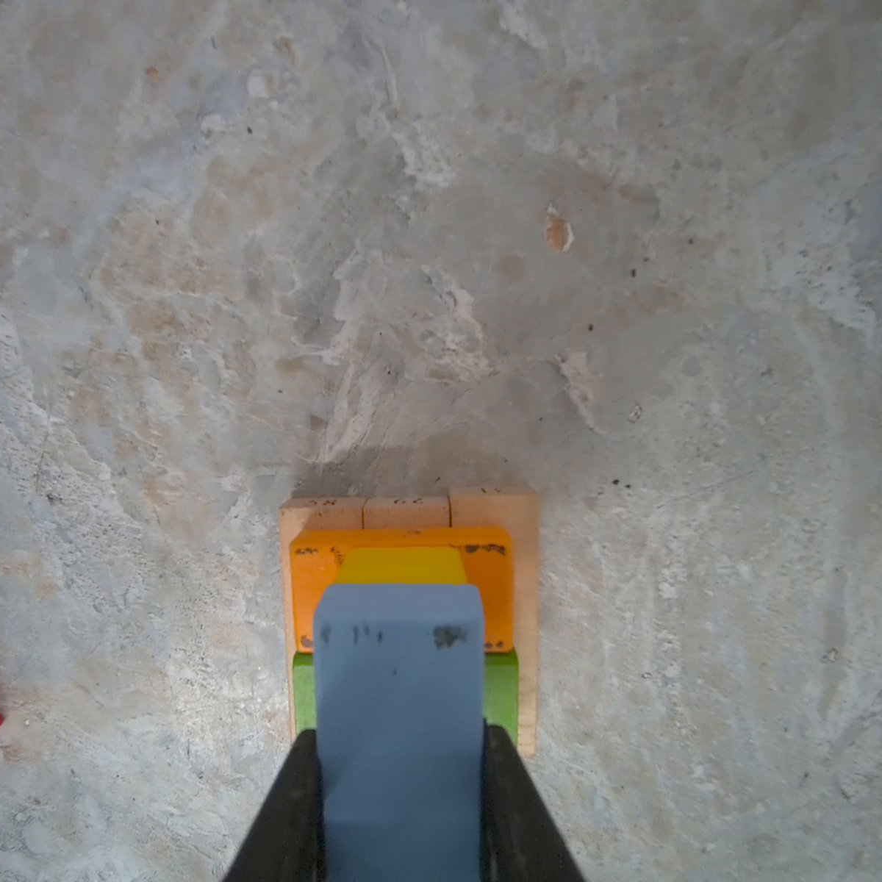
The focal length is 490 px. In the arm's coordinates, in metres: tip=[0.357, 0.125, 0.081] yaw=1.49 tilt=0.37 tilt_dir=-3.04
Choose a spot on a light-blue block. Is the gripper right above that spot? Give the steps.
Light-blue block: pixel (400, 671)
Going straight down, the gripper lands at: (398, 759)
Gap right in the image ~ 0.001 m
Gap up in the image ~ 0.021 m
Image right, in the arm's axes = (cos(yaw), sin(yaw)) = (cos(1.49), sin(1.49)) = (0.081, 0.997)
Image up, in the arm's axes = (-sin(yaw), cos(yaw)) = (-0.997, 0.081)
Move = gap right * image right + gap up * image up = 0.001 * (0.081, 0.997) + 0.021 * (-0.997, 0.081) = (-0.021, 0.003) m
New position = tip + move = (0.357, 0.125) + (-0.021, 0.003) = (0.336, 0.128) m
Distance to move = sqrt((-0.021)**2 + 0.003**2) = 0.021 m
Lined up (within 0.02 m)? 0.021 >= 0.02, so no
